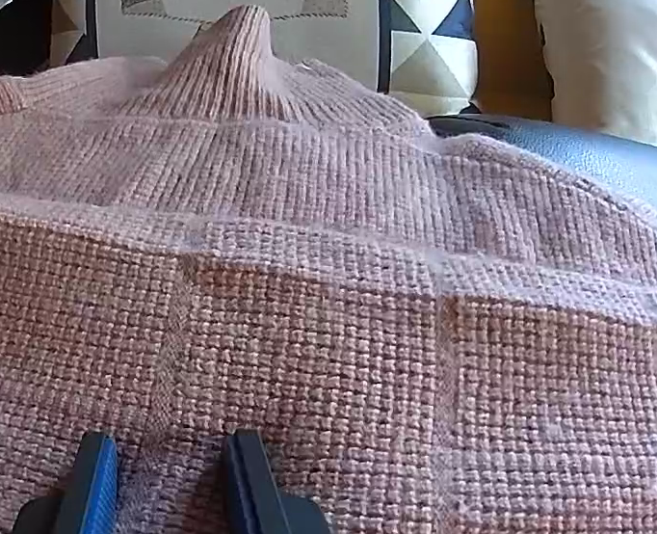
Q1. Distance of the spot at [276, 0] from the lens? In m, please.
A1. ~0.58 m

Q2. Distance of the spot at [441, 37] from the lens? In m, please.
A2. ~0.61 m

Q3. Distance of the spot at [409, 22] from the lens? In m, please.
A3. ~0.60 m

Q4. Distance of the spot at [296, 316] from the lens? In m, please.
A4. ~0.14 m

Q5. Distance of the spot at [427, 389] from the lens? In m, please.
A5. ~0.13 m

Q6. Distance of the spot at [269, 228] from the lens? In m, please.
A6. ~0.16 m

